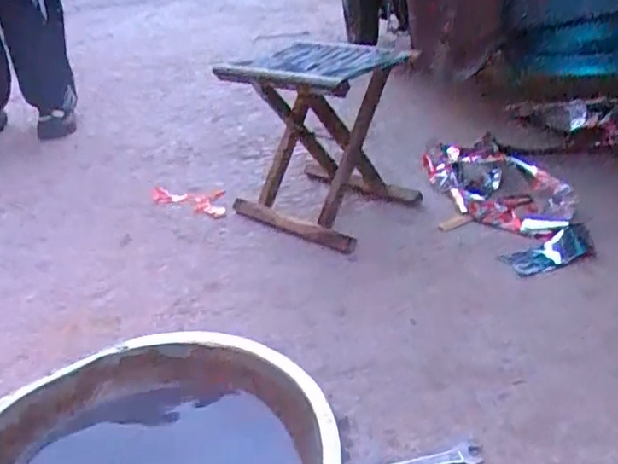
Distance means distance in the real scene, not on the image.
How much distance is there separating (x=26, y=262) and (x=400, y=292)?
27.95 inches

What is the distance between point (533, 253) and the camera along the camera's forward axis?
0.977m

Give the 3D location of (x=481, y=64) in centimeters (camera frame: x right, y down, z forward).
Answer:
(37.2, -36.1, 125.9)

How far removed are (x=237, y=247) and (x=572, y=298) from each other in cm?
57.7

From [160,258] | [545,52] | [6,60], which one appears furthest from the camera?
[6,60]

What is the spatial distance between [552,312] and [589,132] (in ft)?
1.931

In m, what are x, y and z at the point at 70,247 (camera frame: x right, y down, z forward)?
(-0.458, 0.030, 1.125)

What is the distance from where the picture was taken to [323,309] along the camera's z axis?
2.915 feet

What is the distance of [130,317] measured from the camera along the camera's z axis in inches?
35.74

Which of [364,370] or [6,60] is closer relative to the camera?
[364,370]

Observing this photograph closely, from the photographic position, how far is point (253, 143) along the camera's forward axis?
1.601 meters

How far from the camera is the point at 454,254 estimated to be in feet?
3.281

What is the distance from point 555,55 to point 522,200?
378 millimetres

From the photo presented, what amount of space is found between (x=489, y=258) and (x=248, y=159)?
0.703m

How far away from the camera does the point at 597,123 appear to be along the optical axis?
1.245m

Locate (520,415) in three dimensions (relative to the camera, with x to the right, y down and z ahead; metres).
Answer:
(0.247, 0.215, 0.684)

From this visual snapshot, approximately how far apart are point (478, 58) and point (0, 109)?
1547 millimetres

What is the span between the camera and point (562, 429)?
0.669 metres

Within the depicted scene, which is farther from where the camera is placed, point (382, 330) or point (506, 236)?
point (506, 236)

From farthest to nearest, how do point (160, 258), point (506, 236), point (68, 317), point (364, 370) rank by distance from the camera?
point (160, 258) > point (506, 236) > point (68, 317) > point (364, 370)

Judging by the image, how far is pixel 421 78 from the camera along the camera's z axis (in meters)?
1.276

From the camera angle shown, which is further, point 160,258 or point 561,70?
point 561,70

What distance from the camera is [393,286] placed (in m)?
0.937
